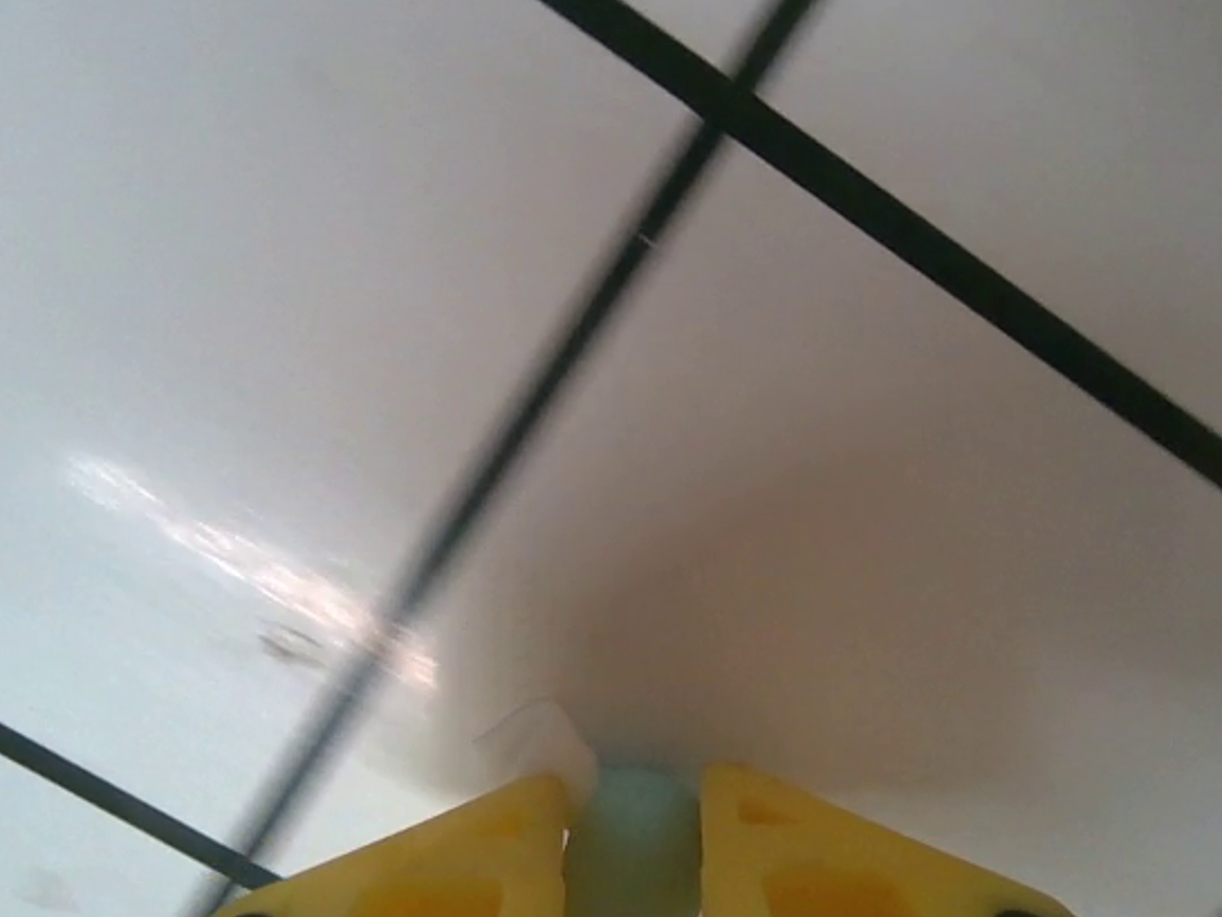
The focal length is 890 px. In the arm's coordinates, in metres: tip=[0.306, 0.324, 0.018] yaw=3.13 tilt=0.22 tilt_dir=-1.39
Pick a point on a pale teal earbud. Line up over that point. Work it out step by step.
Pale teal earbud: pixel (633, 873)
Going straight down, the gripper lands at: (631, 822)
Error right in the picture ≈ 0.000 m
Error up in the picture ≈ 0.000 m
Picture right, in the arm's axes = (cos(yaw), sin(yaw)) = (cos(3.13), sin(3.13)) = (-1.000, 0.012)
Picture up, in the arm's axes = (-sin(yaw), cos(yaw)) = (-0.012, -1.000)
Move = error right × picture right + error up × picture up = 0.000 × (-1.000, 0.012) + 0.000 × (-0.012, -1.000) = (0.000, 0.000) m
New position = tip + move = (0.306, 0.324) + (0.000, 0.000) = (0.306, 0.324) m
Distance to move = √(0.000² + 0.000²) = 0.000 m
Lined up already (within 0.02 m)? 0.000 < 0.02, so yes
